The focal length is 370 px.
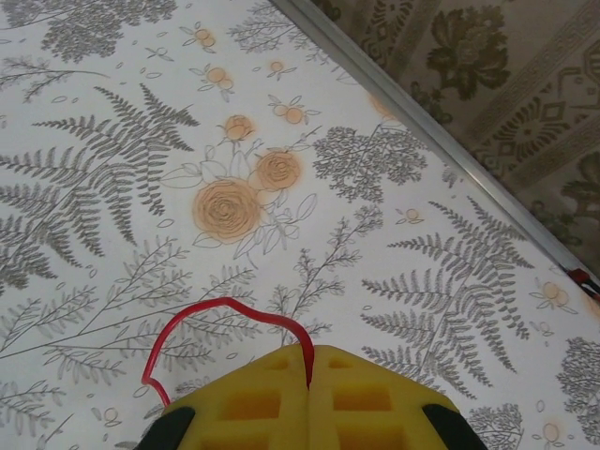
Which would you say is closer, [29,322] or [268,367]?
[268,367]

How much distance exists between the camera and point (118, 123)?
9.03 inches

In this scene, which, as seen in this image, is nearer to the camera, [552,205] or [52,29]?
[52,29]

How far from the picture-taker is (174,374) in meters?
0.187

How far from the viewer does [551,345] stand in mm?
218

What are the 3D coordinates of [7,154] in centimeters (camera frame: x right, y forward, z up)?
(-17.5, 21.3, 4.2)

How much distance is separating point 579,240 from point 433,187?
0.451 ft

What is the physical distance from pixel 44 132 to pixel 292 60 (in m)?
0.168

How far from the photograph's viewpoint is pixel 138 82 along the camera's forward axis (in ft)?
0.789

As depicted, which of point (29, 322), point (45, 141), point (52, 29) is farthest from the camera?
point (52, 29)

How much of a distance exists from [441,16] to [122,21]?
225 mm

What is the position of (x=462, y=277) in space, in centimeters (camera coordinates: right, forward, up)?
(9.9, 22.5, -3.3)

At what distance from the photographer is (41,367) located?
0.592ft

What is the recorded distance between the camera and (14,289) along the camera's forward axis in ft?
0.625

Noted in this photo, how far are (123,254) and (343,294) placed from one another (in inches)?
4.98

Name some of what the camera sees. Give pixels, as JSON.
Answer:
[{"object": "red cable", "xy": [225, 302]}]

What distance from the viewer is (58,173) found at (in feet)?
0.701

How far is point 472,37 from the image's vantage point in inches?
9.77
